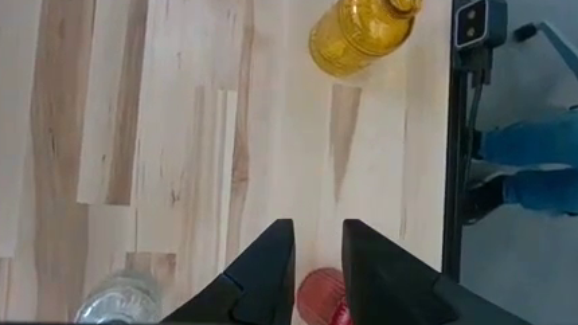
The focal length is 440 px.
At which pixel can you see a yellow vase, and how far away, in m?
(362, 27), 0.345 m

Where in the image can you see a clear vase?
[120,298]

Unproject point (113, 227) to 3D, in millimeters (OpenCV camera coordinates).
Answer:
(-154, 57, 380)

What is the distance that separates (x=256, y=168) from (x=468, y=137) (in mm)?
238

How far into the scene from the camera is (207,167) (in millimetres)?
404

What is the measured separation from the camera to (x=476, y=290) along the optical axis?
1.42 metres

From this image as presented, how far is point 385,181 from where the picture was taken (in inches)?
17.71

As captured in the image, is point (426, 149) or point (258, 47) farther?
point (426, 149)

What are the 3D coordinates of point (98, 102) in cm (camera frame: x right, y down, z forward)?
(-16.8, -5.3, 38.1)

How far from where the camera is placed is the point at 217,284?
7.0 cm

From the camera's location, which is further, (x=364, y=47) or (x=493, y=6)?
(x=493, y=6)

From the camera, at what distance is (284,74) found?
1.400 ft

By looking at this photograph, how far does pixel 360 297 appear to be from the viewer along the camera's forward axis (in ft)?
0.29

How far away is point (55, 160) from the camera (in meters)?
0.37

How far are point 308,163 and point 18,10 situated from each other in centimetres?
29.0

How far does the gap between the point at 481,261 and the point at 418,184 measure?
1129 mm

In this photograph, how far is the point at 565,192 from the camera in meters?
1.12

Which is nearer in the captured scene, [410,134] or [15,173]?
[15,173]

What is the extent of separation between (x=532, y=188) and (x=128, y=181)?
3.928 ft
